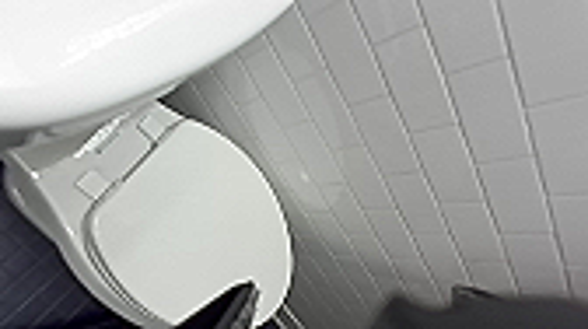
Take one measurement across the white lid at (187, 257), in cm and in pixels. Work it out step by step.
Real size ≈ 33.0 cm
Edge pixels: (143, 302), (264, 181)
Size in pixels = sqrt((264 - 143)^2 + (302 - 181)^2) = 171 px
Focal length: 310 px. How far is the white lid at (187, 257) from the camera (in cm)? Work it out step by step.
Depth = focal length * real size / size in pixels = 310 * 33.0 / 171 = 59.8 cm
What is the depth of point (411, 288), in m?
0.758
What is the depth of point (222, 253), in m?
0.608
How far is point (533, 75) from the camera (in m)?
0.373
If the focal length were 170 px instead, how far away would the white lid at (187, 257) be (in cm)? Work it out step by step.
Depth = focal length * real size / size in pixels = 170 * 33.0 / 171 = 32.8 cm
